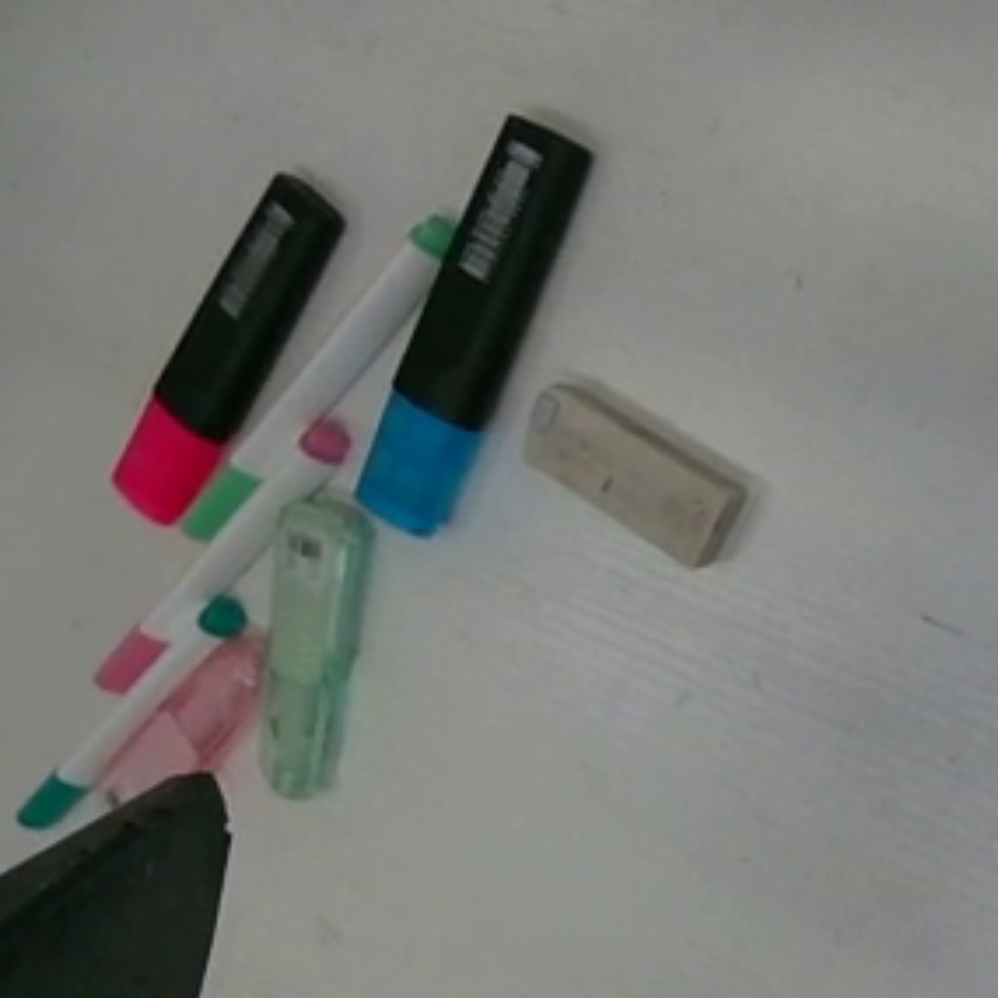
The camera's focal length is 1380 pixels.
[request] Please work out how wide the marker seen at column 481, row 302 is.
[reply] Looks like 2.6 cm.
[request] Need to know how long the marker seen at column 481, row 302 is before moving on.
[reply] close to 10.3 cm
